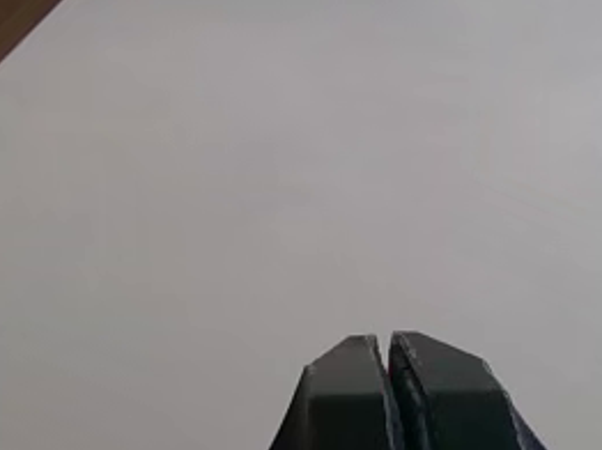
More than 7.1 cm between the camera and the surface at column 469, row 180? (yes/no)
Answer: yes
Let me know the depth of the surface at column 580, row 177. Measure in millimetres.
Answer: It's 178 mm away.
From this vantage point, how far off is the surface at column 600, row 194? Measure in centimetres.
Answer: Its depth is about 17.5 cm.
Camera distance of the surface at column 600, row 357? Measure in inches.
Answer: It's roughly 5.9 in from the lens.
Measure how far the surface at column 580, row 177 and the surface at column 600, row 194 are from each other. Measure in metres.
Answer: Looks like 0.005 m.
